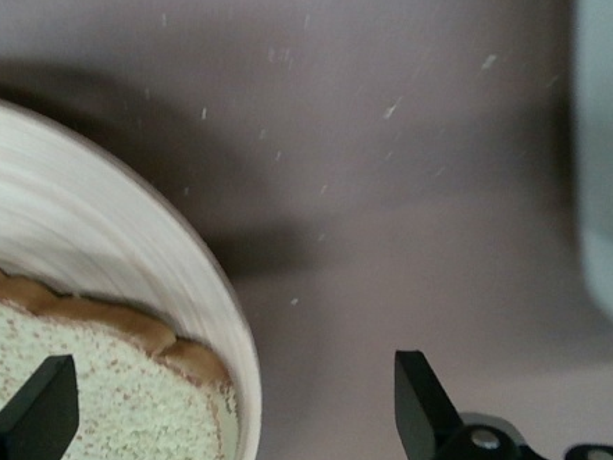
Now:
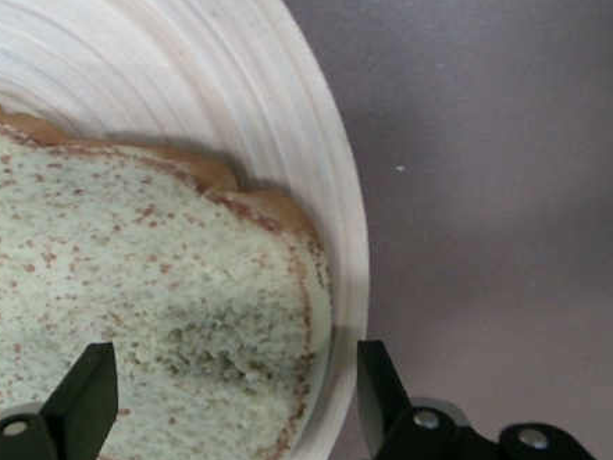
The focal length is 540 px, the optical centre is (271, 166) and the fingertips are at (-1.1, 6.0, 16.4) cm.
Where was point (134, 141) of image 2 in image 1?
[101, 298]
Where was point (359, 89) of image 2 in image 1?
[266, 251]
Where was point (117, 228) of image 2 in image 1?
[93, 370]
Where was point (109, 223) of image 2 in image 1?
[87, 366]
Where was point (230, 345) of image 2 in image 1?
[171, 445]
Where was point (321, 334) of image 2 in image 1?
[229, 442]
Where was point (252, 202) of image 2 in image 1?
[183, 365]
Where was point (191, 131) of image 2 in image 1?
[142, 296]
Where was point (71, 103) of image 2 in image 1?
[57, 271]
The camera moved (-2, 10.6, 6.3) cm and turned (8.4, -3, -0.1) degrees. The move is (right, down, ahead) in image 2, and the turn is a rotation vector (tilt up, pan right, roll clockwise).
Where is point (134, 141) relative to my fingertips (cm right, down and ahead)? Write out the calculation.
In image 1: (101, 298)
Lens distortion: small
Corrected for the turn = (101, 298) rotated by (-8.4, 3, 0.1) degrees = (124, 383)
Disparity in y = 383 - 141 = 242 px
Pixels from centre = 383 - 166 = 217 px
Depth = (focal length · move down - pixels from centre · move ahead) / disparity = (540 · 10.6 - 217 · 6.3) / 242 = (5724 - 1367.1) / 242 = 4356.9 / 242 = 18.0 cm
Right of the camera = (x - centre x) · depth / focal length = (134 - 271) · 18.0 / 540 = -4.6 cm
Down from the camera = (y - centre y) · depth / focal length = (141 - 166) · 18.0 / 540 = -0.8 cm
From the fingertips = (right, down, depth) - fingertips = (-4.6, -0.8, 18.0) - (-1.1, 6.0, 16.4) = (-3.5, -6.8, 1.6) cm
Would the fingertips close on that exact spot? no
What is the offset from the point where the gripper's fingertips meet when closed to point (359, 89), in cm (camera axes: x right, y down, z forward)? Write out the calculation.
In image 1: (266, 251)
Lens distortion: small
Corrected for the turn = (266, 251) rotated by (-8.4, 3, 0.1) degrees = (294, 335)
Disparity in y = 335 - 89 = 246 px
Pixels from centre = 335 - 166 = 169 px
Depth = (focal length · move down - pixels from centre · move ahead) / disparity = (540 · 10.6 - 169 · 6.3) / 246 = (5724 - 1064.7) / 246 = 4659.3 / 246 = 18.9 cm
Right of the camera = (x - centre x) · depth / focal length = (359 - 271) · 18.9 / 540 = 3.1 cm
Down from the camera = (y - centre y) · depth / focal length = (89 - 166) · 18.9 / 540 = -2.7 cm
From the fingertips = (right, down, depth) - fingertips = (3.1, -2.7, 18.9) - (-1.1, 6.0, 16.4) = (4.2, -8.7, 2.5) cm
Would the fingertips close on that exact spot? no
